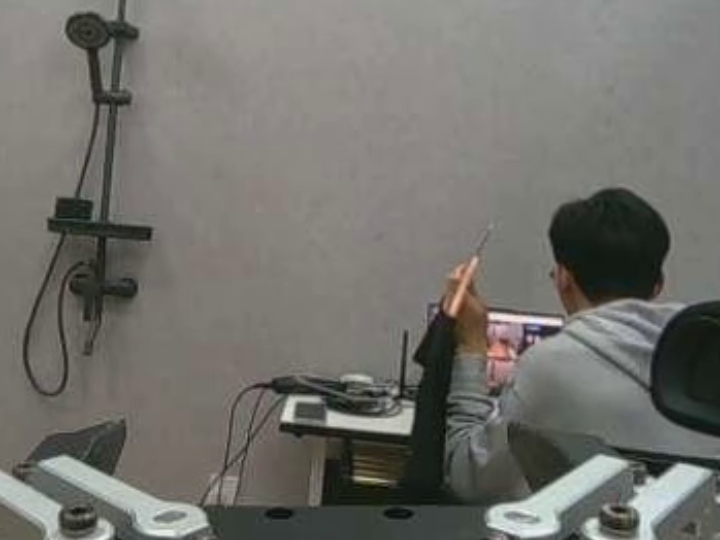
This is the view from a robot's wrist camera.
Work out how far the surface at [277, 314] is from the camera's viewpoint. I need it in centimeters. about 227cm
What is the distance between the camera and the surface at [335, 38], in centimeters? about 222cm
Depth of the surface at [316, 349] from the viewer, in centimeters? about 227cm
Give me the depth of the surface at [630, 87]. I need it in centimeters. about 225cm
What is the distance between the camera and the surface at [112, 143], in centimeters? about 217cm
